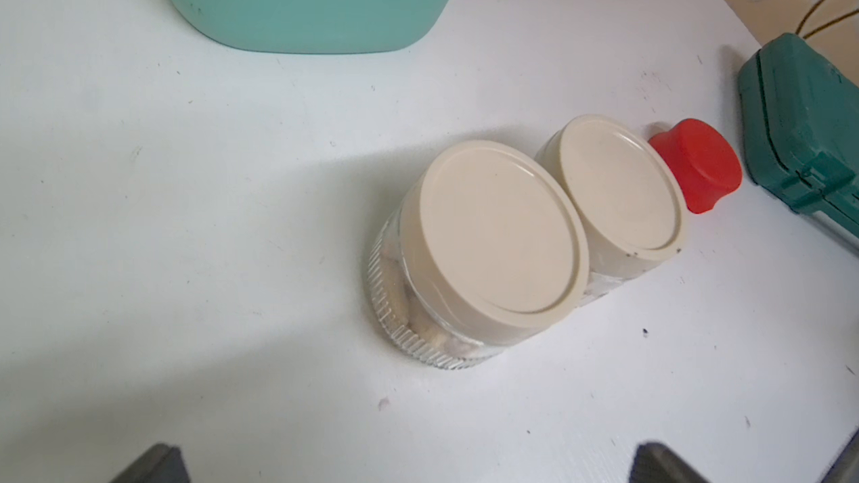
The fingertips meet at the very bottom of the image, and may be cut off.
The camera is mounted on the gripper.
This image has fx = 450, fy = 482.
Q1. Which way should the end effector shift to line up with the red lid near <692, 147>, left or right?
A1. right

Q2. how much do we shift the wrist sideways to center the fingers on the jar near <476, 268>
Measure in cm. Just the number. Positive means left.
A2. -2.5

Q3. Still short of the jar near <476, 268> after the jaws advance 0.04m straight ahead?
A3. yes

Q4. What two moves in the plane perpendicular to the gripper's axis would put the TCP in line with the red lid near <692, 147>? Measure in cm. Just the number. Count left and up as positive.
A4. -21.9, -3.0

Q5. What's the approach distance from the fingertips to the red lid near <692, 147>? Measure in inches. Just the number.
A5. 10.6

